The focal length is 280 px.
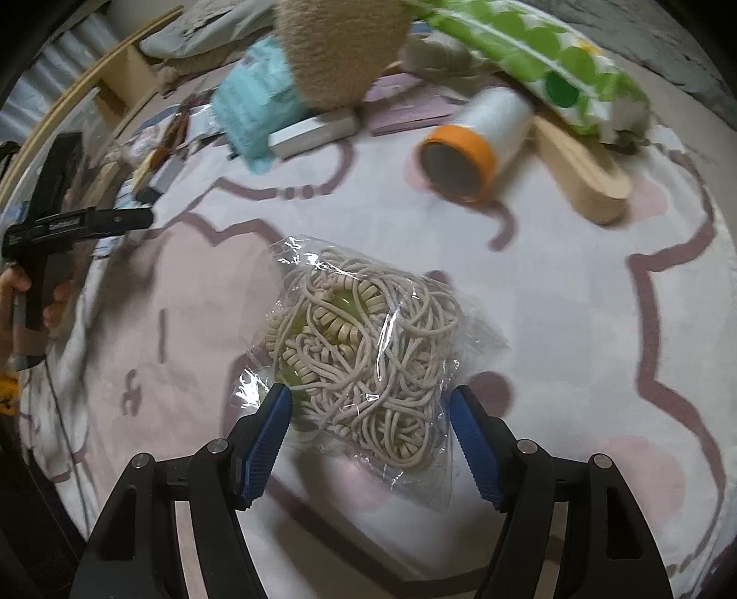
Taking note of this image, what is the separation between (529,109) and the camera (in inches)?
4.83

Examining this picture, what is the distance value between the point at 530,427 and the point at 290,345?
0.108 m

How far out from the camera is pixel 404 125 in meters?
0.171

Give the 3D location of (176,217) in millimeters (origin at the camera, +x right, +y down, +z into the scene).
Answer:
(-183, -93, 210)

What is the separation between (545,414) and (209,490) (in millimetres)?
121

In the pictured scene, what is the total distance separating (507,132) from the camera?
12.1cm

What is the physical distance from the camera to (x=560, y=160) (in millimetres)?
117

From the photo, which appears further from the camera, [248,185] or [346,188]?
[248,185]

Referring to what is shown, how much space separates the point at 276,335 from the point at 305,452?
0.182ft

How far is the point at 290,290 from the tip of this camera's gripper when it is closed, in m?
0.064

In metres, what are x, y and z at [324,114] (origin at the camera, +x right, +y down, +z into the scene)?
(-0.036, -0.155, 0.175)

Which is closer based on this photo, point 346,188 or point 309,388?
point 309,388

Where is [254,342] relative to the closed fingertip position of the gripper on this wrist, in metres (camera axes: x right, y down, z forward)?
(-0.062, -0.023, 0.012)

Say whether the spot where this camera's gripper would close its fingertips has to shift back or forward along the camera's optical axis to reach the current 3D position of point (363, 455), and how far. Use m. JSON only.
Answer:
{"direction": "back", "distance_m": 0.020}

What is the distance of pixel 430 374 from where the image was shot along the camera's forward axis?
0.112 metres

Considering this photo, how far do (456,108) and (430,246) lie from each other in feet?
0.432

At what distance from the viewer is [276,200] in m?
0.176

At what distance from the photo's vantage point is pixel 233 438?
0.075m

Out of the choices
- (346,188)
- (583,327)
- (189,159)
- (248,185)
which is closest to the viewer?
(583,327)

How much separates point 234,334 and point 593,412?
0.185 meters

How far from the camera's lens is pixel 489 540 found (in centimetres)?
8.5

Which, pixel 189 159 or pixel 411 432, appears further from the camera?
pixel 189 159

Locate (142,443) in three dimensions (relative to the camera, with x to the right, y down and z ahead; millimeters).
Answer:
(-166, 91, 140)

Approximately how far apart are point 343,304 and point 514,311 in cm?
7.5

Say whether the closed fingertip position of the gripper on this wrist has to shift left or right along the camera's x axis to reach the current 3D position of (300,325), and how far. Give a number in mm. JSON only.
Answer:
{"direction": "left", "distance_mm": 32}

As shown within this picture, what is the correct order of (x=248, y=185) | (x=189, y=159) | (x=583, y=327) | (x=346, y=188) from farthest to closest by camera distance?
1. (x=189, y=159)
2. (x=248, y=185)
3. (x=346, y=188)
4. (x=583, y=327)

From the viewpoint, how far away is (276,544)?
104 millimetres
